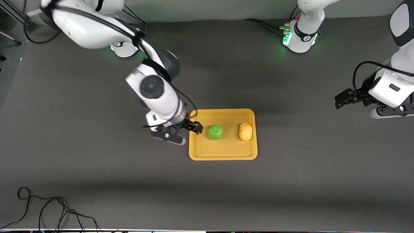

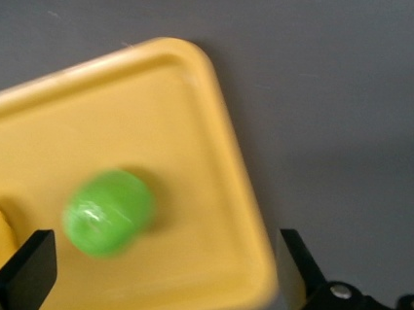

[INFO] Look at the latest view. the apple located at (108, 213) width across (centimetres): 7.9
